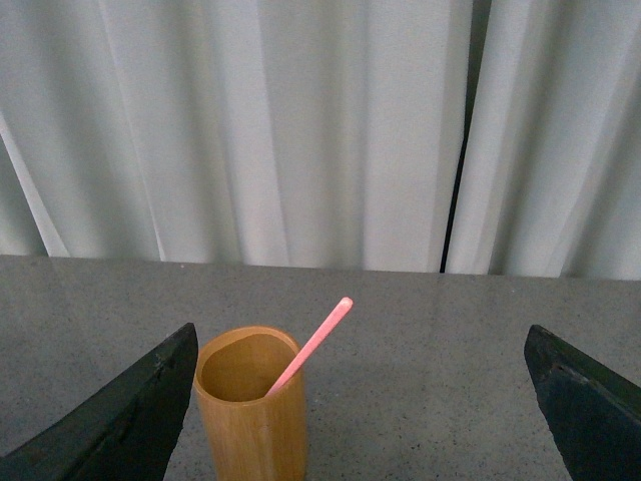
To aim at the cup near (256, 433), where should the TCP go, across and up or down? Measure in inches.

2 left, then 7 down

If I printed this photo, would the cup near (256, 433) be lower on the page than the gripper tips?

yes

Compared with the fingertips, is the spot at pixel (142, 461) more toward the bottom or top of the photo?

bottom

